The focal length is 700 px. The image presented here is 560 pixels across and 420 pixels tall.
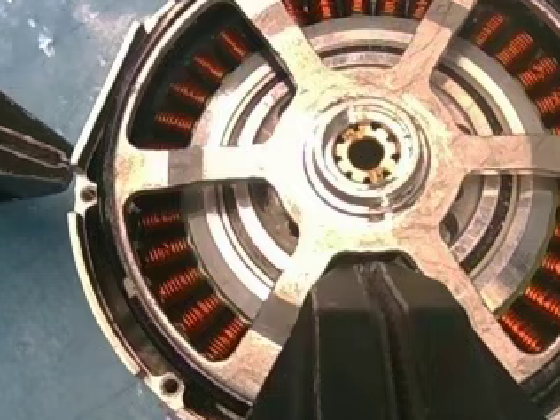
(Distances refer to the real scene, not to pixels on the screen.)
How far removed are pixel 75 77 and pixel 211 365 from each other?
0.09 meters

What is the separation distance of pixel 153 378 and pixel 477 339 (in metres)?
0.05

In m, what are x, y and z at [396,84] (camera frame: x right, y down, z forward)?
(0.019, -0.020, 0.114)

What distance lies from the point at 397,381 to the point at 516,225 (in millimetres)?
50

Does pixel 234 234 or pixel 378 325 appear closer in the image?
pixel 378 325

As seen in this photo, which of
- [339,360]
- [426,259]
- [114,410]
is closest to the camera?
[339,360]

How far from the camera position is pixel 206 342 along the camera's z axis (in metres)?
0.11

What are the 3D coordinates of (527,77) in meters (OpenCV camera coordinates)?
(0.042, -0.023, 0.119)

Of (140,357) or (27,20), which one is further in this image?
(27,20)

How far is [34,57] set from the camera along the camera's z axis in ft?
0.55

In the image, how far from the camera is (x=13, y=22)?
6.77 inches

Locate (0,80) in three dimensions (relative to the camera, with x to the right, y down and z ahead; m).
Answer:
(-0.066, -0.030, 0.166)

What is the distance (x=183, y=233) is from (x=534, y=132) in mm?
60

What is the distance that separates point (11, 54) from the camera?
0.17 meters

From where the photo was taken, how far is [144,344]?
0.11 metres

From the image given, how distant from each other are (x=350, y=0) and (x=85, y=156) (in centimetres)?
5.4

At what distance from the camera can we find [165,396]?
0.344 feet

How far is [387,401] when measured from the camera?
0.220 feet

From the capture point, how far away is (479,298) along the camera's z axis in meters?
0.10

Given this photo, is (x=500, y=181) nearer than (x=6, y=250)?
Yes

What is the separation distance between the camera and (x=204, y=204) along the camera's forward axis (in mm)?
117

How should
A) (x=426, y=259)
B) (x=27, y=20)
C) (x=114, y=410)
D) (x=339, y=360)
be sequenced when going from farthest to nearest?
(x=27, y=20) → (x=114, y=410) → (x=426, y=259) → (x=339, y=360)

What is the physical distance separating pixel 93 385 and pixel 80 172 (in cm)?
4.6
